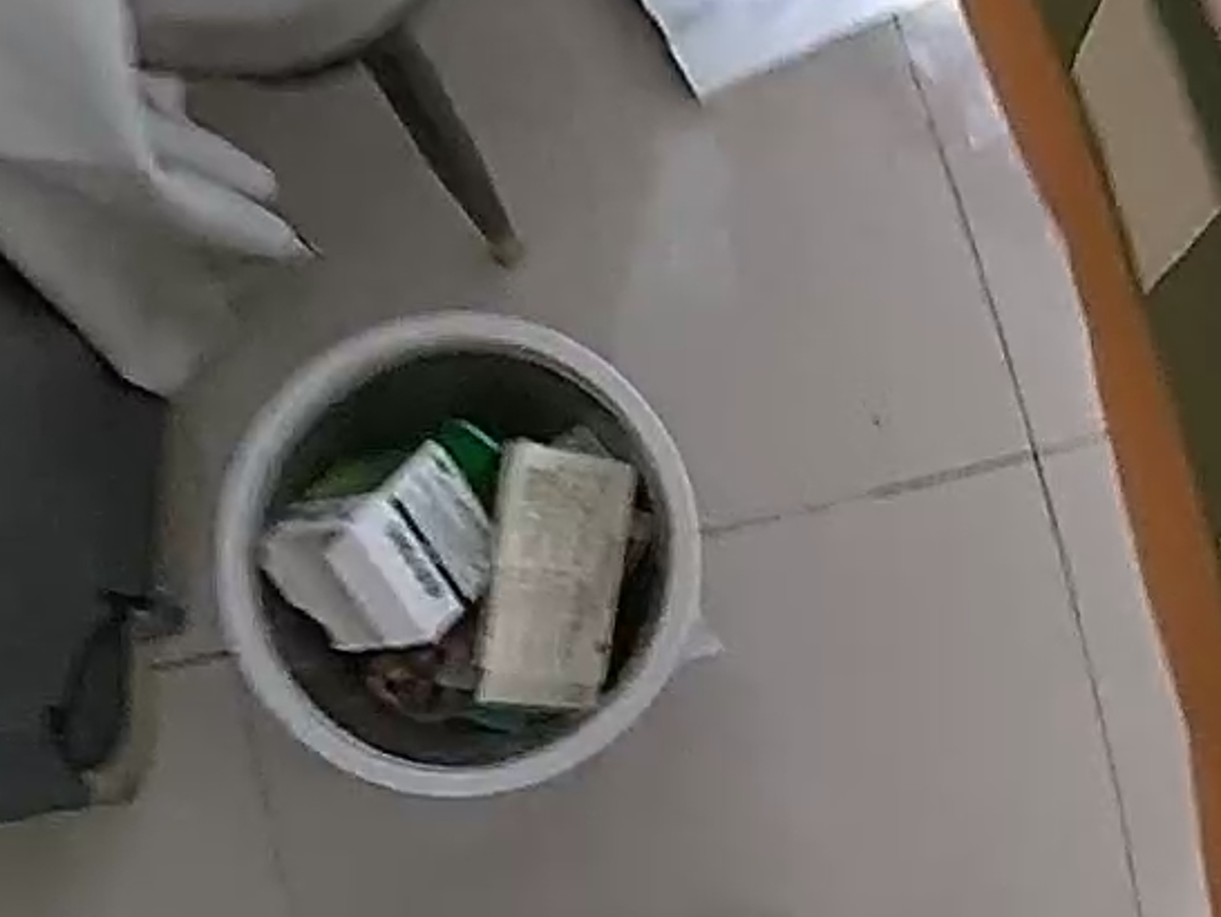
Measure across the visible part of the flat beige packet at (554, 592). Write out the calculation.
Real size ≈ 13.8 cm
Edge pixels: (533, 715), (579, 448)
Size in the image = sqrt((579 - 533)^2 + (715 - 448)^2) = 271 px
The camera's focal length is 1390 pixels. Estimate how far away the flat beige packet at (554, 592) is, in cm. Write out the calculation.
Depth = focal length * real size / size in the image = 1390 * 13.8 / 271 = 70.8 cm
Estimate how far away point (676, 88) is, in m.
0.955
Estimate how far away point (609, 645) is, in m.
0.737
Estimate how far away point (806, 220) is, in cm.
92.6
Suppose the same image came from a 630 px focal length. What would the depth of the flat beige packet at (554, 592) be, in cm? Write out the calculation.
Depth = focal length * real size / size in the image = 630 * 13.8 / 271 = 32.1 cm
